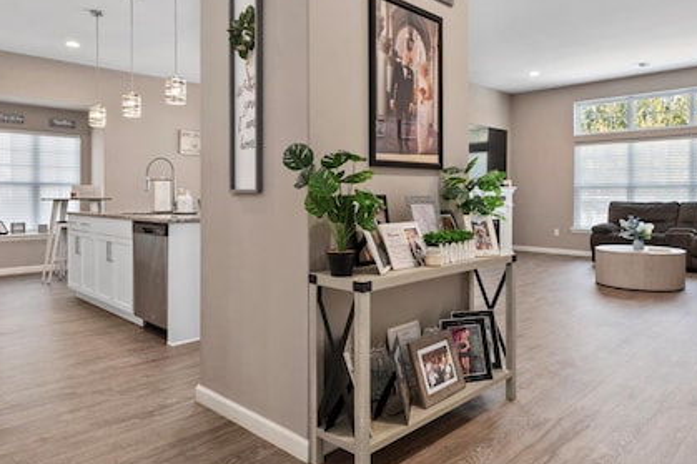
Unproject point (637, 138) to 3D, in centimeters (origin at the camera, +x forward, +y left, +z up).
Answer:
(790, -461, 148)

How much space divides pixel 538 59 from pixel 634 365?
509cm

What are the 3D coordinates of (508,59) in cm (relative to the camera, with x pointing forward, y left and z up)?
(696, -224, 242)

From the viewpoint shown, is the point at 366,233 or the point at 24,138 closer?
the point at 366,233

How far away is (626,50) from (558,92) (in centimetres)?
235

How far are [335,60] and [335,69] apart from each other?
0.03 meters

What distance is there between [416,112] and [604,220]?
7216 millimetres

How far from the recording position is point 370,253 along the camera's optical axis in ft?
6.69

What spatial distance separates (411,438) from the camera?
2.30 m

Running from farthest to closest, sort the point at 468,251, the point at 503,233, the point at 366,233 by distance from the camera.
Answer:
the point at 503,233, the point at 468,251, the point at 366,233

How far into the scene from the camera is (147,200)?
822 centimetres

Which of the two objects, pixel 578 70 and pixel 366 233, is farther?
pixel 578 70

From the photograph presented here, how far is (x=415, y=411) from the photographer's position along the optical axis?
2.14 metres

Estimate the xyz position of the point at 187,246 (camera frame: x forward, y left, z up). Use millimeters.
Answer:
(3840, 1171, -101)

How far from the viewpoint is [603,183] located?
840cm

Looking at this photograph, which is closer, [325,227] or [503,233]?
[325,227]

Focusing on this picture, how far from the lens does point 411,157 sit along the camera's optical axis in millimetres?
2444

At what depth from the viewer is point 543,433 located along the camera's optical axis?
2.29 meters

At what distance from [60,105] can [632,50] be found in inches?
311

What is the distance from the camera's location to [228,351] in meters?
2.53

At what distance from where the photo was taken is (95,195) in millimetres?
6967

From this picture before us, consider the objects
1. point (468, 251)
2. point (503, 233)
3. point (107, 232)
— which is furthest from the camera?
point (503, 233)

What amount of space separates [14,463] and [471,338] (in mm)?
1986
